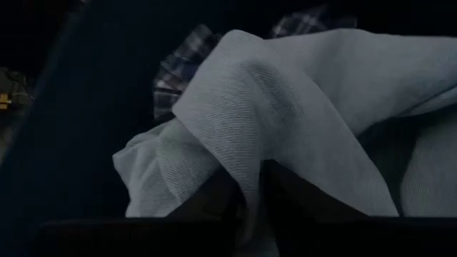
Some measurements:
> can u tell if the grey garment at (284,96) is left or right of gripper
Right
